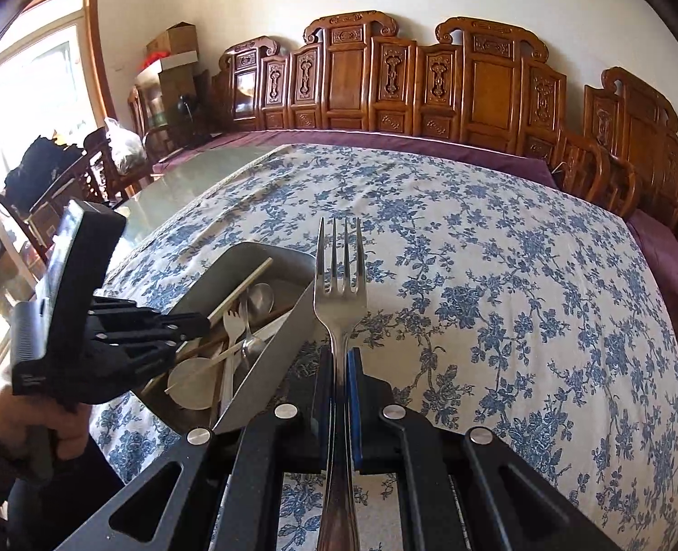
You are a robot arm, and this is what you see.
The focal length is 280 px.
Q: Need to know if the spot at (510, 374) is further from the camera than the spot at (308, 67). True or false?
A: False.
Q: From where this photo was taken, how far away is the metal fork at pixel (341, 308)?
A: 14 centimeters.
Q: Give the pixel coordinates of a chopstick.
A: (238, 290)
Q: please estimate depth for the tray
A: 22 centimeters.
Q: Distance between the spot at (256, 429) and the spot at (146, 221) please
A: 65 centimeters.
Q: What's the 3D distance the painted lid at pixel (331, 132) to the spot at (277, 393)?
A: No painted lid in this image.
